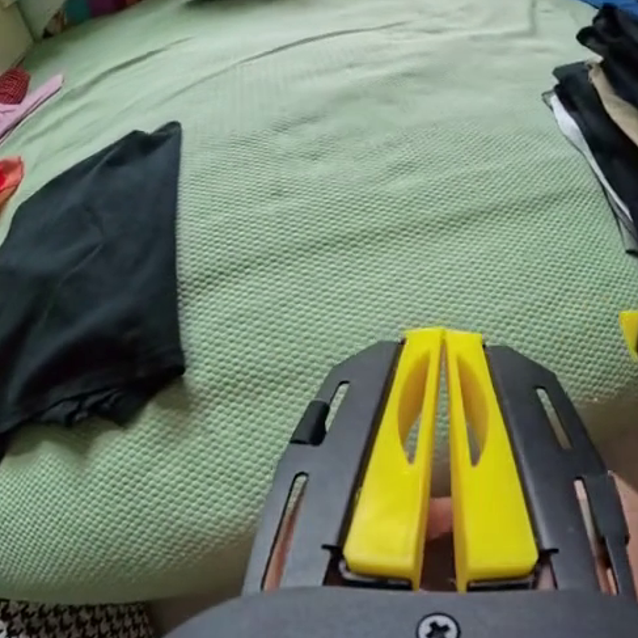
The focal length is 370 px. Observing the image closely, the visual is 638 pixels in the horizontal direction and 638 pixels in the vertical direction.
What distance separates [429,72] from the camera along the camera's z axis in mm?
493

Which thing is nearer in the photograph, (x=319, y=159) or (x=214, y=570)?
(x=214, y=570)

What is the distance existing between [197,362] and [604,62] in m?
0.55

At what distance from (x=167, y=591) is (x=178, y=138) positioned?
521 mm

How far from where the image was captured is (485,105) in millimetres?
440

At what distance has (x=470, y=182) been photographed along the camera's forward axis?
14.73 inches

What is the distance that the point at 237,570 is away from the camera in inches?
11.53

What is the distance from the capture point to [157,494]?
0.29 m

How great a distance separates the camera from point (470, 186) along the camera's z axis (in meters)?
0.37

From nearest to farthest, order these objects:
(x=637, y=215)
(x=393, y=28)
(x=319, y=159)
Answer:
(x=637, y=215) → (x=319, y=159) → (x=393, y=28)

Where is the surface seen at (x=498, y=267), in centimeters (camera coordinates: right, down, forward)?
(16.9, -5.3, 32.1)

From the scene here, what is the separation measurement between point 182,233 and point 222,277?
0.267 feet

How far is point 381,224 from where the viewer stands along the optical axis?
35.9 cm

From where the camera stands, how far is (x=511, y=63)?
502mm

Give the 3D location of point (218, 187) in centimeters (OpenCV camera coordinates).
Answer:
(-12.0, -14.6, 41.1)

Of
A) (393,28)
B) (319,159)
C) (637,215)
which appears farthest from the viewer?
(393,28)

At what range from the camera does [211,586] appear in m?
0.30

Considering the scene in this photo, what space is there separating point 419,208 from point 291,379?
0.21 metres

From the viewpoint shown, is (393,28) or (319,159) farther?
(393,28)

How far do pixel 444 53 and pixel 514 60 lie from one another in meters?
0.13

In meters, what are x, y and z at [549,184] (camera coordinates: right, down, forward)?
(0.256, -0.167, 0.355)

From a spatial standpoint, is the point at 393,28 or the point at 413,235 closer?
the point at 413,235

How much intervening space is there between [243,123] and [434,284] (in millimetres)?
345
